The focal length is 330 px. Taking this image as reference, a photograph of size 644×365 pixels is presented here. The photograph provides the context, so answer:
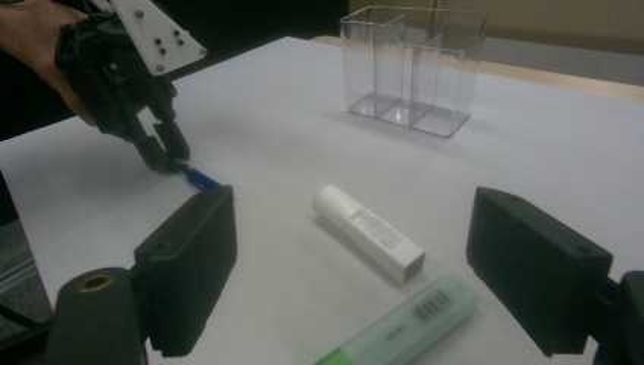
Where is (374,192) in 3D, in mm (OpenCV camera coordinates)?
(44, 8, 276)

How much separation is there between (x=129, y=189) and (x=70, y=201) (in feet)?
0.18

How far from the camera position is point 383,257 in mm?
207

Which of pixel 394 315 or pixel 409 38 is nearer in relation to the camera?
pixel 394 315

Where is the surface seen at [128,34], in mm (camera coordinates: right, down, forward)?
(-136, -104, 231)

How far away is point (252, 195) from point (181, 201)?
0.212 ft

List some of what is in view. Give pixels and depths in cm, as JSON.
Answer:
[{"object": "green highlighter", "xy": [403, 323], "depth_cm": 17.0}, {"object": "white tube", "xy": [368, 231], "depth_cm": 21.5}]

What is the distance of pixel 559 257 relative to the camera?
6.8cm

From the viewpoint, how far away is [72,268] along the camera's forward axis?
245mm

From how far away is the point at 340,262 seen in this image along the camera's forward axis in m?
0.23

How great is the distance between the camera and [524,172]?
27.6 centimetres

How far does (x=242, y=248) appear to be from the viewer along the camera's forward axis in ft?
0.80

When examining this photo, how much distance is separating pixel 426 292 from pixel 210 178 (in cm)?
20.9

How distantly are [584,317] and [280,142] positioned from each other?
311 mm

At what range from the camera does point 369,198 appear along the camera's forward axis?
0.27 m

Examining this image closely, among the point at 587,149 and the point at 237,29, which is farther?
the point at 237,29

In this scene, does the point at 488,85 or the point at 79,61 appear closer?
the point at 79,61

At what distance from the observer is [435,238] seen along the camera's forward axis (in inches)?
9.13
